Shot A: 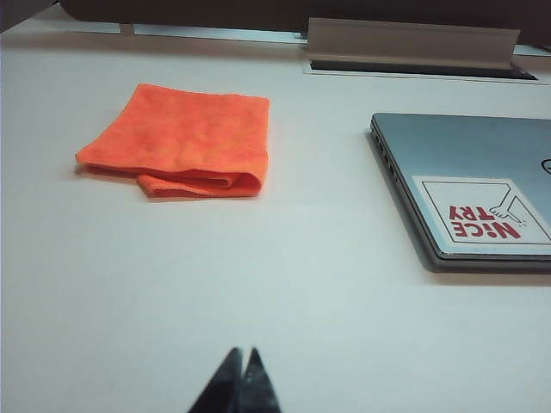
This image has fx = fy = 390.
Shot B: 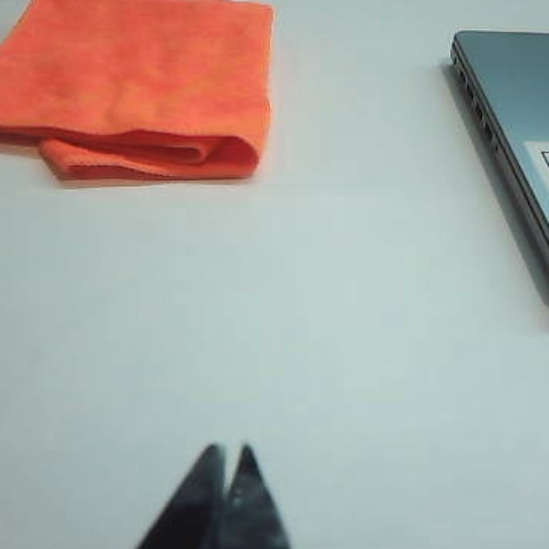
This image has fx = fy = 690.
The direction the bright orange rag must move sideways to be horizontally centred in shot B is right.
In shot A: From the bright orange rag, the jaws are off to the right as seen in the photo.
